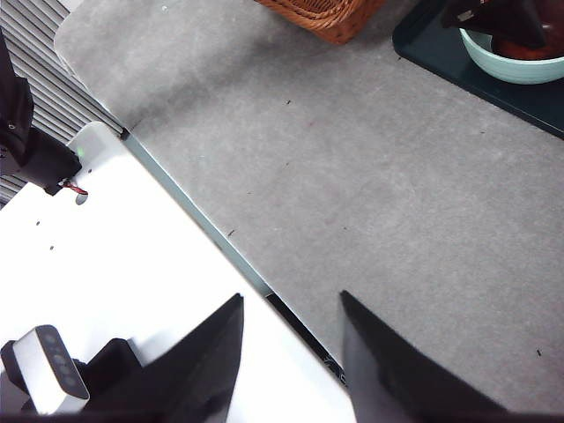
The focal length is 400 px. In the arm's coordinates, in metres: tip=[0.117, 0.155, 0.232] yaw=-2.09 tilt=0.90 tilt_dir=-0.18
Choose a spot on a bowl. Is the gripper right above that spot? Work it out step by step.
Bowl: at (520, 65)
Going straight down, the gripper lands at: (398, 367)
Gap right in the image ≈ 0.122 m
Gap up in the image ≈ 0.202 m
Image right, in the arm's axes = (cos(yaw), sin(yaw)) = (cos(-2.09), sin(-2.09)) = (-0.496, -0.868)
Image up, in the arm's axes = (-sin(yaw), cos(yaw)) = (0.868, -0.496)
Move = gap right * image right + gap up * image up = 0.122 * (-0.496, -0.868) + 0.202 * (0.868, -0.496) = (0.115, -0.206) m
Target = tip + move = (0.117, 0.155) + (0.115, -0.206) = (0.232, -0.051) m
Distance to move = sqrt(0.115^2 + (-0.206)^2) = 0.236 m
Lined up (within 0.02 m)? 0.236 >= 0.02, so no
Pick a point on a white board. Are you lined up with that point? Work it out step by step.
White board: at (107, 264)
Going straight down, the gripper lands at: (398, 367)
Gap right in the image ≈ -0.300 m
Gap up in the image ≈ 0.112 m
Image right, in the arm's axes = (cos(yaw), sin(yaw)) = (cos(-2.09), sin(-2.09)) = (-0.496, -0.868)
Image up, in the arm's axes = (-sin(yaw), cos(yaw)) = (0.868, -0.496)
Move = gap right * image right + gap up * image up = -0.300 * (-0.496, -0.868) + 0.112 * (0.868, -0.496) = (0.246, 0.205) m
Target = tip + move = (0.117, 0.155) + (0.246, 0.205) = (0.363, 0.360) m
Distance to move = sqrt(0.246^2 + 0.205^2) = 0.320 m
Lined up (within 0.02 m)? 0.320 >= 0.02, so no
